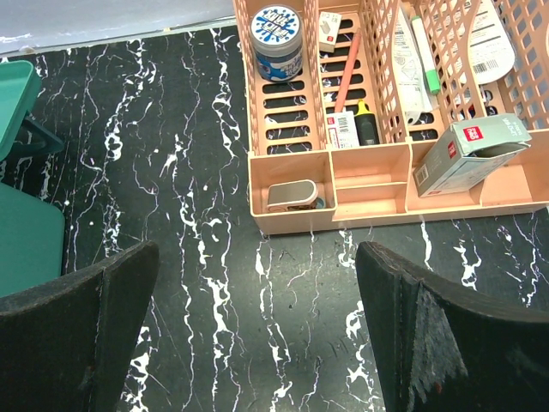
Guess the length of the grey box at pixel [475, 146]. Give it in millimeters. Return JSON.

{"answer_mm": 118}

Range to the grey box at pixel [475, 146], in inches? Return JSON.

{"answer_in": 10.7}

